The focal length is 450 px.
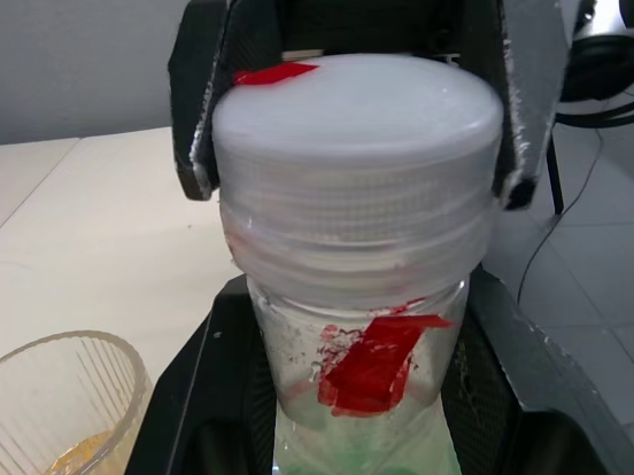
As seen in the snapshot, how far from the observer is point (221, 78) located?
0.06m

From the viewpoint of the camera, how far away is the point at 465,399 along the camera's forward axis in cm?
6.8

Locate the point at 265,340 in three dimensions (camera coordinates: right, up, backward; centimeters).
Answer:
(-0.8, -1.5, -6.7)

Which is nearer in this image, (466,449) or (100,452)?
(466,449)

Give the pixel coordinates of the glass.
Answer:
(37,422)

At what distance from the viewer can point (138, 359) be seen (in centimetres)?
16.3

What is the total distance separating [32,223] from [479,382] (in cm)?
46.8

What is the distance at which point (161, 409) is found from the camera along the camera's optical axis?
0.06 metres

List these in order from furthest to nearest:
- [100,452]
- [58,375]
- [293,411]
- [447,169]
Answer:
[58,375] > [100,452] > [293,411] > [447,169]

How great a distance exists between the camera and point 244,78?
6.2cm

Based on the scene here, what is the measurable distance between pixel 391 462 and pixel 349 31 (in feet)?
0.30

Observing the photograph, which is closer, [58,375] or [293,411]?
[293,411]

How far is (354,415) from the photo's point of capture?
0.07 metres

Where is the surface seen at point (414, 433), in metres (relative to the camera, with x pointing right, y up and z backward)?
(0.017, -0.034, -0.078)

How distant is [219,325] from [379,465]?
0.132 ft

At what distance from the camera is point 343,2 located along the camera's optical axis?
0.327 ft

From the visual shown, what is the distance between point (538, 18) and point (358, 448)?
71 mm

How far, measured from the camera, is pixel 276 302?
0.199 feet
